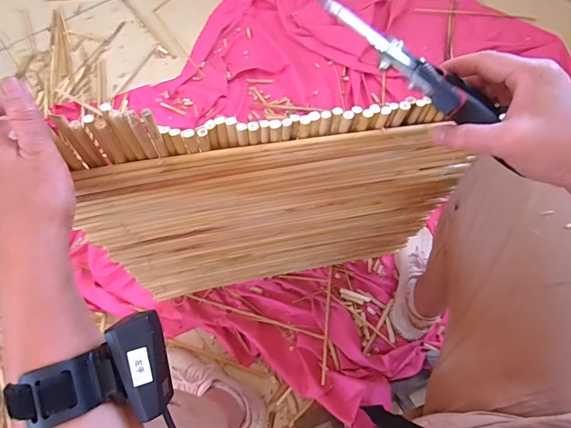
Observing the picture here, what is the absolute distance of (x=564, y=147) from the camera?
244 millimetres

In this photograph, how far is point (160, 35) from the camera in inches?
39.30

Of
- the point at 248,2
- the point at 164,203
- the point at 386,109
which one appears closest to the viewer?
the point at 386,109

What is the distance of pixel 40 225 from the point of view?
24.3cm

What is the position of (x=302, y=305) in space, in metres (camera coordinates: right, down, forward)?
(0.032, 0.180, 0.734)

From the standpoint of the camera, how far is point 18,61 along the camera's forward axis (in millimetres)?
954

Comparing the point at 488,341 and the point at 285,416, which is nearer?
the point at 488,341

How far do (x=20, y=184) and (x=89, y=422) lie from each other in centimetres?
15.9

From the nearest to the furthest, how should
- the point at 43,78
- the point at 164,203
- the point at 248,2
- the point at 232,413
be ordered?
the point at 164,203 → the point at 232,413 → the point at 43,78 → the point at 248,2

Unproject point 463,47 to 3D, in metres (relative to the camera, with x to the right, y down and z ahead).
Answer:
(0.467, -0.437, 0.981)

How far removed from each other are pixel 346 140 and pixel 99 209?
25.4cm

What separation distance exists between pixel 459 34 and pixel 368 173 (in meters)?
0.801

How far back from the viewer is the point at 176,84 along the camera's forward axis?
94.1cm

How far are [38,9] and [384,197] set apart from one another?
42.44 inches

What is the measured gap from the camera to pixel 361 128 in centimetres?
37.1

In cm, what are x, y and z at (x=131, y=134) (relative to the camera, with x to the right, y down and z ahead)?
(-12.6, -6.5, 30.5)

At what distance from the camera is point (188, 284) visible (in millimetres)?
652

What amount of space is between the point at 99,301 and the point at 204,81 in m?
0.571

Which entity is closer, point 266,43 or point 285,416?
point 285,416

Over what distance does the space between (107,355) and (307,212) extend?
30.4cm

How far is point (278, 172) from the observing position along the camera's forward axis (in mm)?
386

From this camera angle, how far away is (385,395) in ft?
2.163

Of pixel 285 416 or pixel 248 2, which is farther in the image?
pixel 248 2
